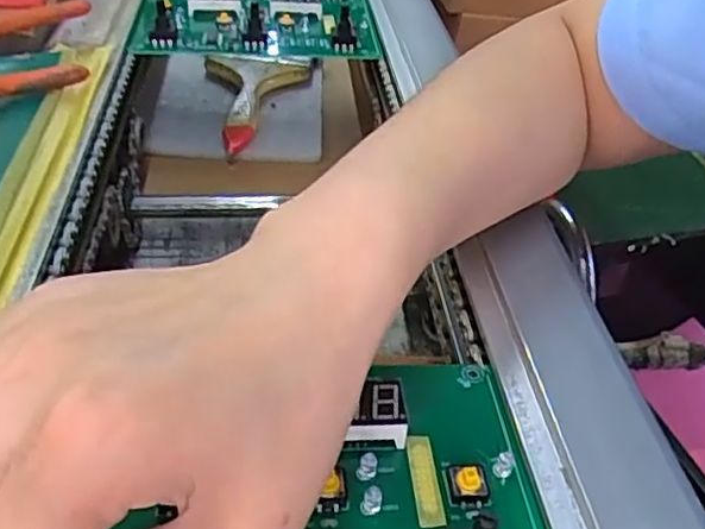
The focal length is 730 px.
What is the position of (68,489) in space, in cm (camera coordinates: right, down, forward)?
(-5.3, 4.2, 13.6)

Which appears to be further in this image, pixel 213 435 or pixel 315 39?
pixel 315 39

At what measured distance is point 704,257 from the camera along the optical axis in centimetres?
129.8

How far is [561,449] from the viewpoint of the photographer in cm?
23.4

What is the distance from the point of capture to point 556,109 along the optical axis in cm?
28.0

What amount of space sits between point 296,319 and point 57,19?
1.192ft

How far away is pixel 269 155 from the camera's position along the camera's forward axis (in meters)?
0.57

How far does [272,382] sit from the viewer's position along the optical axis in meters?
0.16

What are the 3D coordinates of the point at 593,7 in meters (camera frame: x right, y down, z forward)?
(0.106, -0.113, 0.318)

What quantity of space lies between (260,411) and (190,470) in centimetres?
2.0

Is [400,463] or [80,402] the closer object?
[80,402]

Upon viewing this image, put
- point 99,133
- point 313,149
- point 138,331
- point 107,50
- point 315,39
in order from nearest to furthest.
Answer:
point 138,331 < point 99,133 < point 107,50 < point 315,39 < point 313,149

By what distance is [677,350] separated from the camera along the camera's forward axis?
0.41 metres

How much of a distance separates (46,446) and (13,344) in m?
0.03

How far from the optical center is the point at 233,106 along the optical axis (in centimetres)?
61.2

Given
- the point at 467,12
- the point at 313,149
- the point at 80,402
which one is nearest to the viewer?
the point at 80,402

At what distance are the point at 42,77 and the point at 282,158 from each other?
22.2 cm

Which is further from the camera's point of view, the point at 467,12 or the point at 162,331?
the point at 467,12

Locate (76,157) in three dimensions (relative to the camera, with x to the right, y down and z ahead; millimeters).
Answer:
(-137, -53, 360)

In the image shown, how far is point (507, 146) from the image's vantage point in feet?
0.85

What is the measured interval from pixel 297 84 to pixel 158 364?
1.804 feet

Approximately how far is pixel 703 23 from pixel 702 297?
1.24 metres

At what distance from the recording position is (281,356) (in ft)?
0.54
